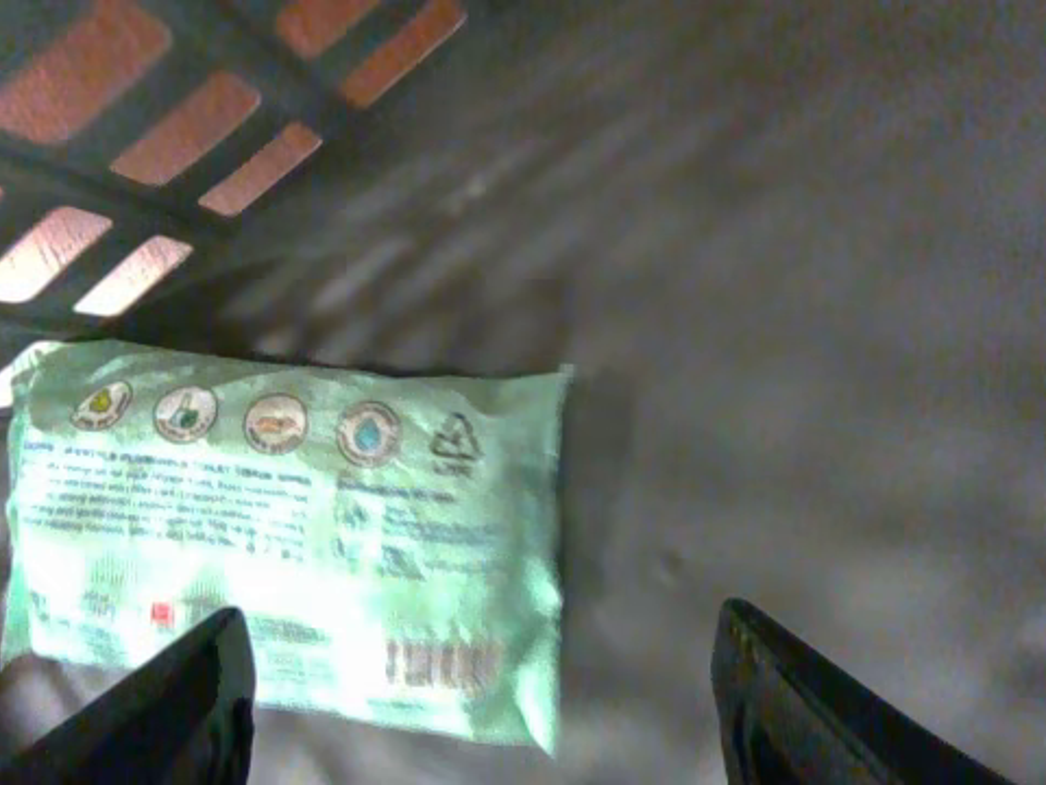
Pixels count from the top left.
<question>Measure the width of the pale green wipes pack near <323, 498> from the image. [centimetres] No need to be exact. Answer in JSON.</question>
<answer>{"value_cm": 7}</answer>
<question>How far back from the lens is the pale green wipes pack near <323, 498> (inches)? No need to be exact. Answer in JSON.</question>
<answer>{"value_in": 5}</answer>
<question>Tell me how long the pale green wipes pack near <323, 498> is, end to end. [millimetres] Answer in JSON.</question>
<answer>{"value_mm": 114}</answer>
